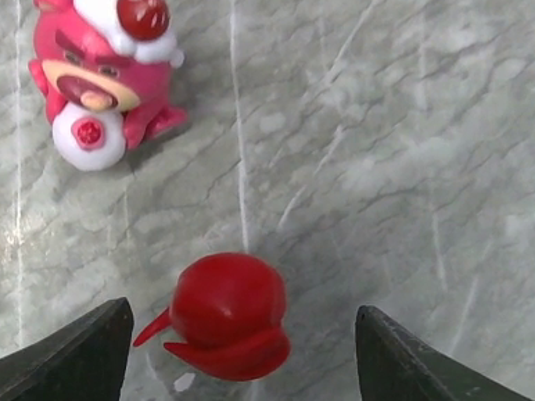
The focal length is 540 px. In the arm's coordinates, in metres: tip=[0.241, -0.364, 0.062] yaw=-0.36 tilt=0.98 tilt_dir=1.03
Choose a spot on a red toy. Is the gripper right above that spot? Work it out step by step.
Red toy: pixel (226, 311)
Going straight down, the gripper lands at: (241, 316)
Error right in the picture ~ -0.004 m
Error up in the picture ~ 0.002 m
Picture right, in the arm's axes = (cos(yaw), sin(yaw)) = (cos(-0.36), sin(-0.36)) = (0.936, -0.352)
Picture up, in the arm's axes = (-sin(yaw), cos(yaw)) = (0.352, 0.936)
Move = error right * picture right + error up * picture up = -0.004 * (0.936, -0.352) + 0.002 * (0.352, 0.936) = (-0.003, 0.003) m
New position = tip + move = (0.241, -0.364) + (-0.003, 0.003) = (0.238, -0.361) m
Distance to move = sqrt((-0.003)**2 + 0.003**2) = 0.004 m
Lined up (within 0.02 m)? 0.004 < 0.02, so yes
